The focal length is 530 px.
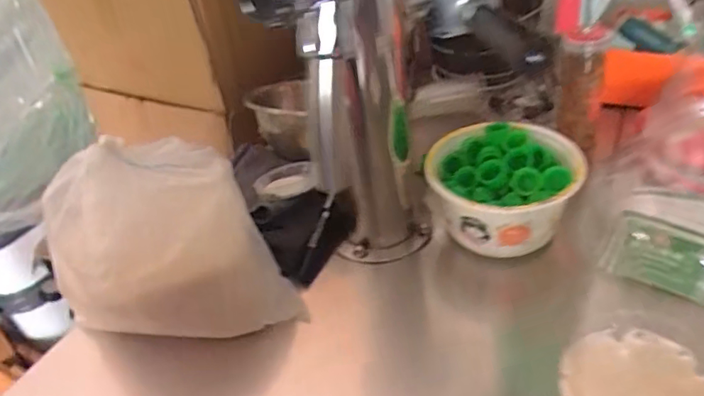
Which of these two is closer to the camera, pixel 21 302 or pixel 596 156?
pixel 596 156

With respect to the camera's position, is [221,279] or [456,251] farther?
[456,251]

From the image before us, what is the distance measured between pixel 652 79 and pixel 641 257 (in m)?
0.277

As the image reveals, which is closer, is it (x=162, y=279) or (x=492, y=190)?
(x=162, y=279)

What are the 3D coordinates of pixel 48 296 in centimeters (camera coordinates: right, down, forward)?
(-66.3, 21.5, 116.5)

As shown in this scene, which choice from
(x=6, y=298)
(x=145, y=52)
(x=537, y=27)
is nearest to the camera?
(x=537, y=27)

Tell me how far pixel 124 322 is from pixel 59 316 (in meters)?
0.997

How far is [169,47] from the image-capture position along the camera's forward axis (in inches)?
41.20

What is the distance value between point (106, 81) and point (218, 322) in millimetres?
918

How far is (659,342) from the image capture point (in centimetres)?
44.2

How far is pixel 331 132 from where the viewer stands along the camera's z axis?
2.276 ft

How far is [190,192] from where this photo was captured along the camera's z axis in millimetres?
551

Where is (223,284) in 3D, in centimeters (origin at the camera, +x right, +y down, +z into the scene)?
(-13.1, 8.8, 54.6)

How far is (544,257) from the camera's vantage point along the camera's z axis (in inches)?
25.11

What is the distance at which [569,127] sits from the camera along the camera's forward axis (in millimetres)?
801

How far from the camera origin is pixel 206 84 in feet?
3.414

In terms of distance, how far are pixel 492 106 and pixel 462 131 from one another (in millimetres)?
231

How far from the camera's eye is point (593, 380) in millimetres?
425

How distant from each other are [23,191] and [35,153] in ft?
0.390

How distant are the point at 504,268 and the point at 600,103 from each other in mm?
302

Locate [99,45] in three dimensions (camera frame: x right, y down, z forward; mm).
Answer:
(-578, -348, 1218)

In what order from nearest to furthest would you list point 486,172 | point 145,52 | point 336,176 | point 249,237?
point 249,237, point 486,172, point 336,176, point 145,52

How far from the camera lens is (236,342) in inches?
23.38
